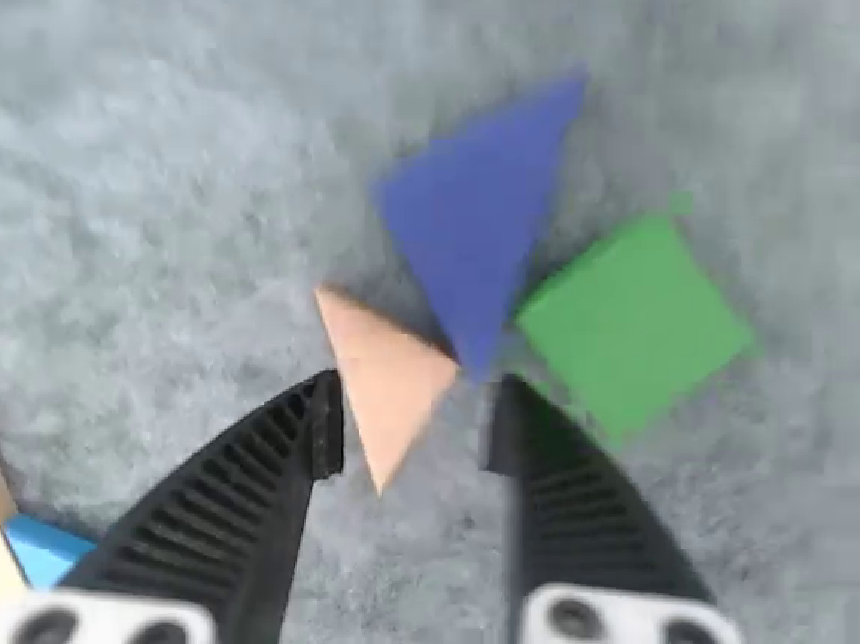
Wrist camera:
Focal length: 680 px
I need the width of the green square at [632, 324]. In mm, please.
36 millimeters

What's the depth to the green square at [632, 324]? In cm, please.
13.9 centimeters

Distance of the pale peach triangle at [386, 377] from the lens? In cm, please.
14.9 centimeters

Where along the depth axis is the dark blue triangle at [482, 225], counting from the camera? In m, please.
0.141 meters

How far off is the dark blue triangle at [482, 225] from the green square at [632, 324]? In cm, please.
3.7 centimeters

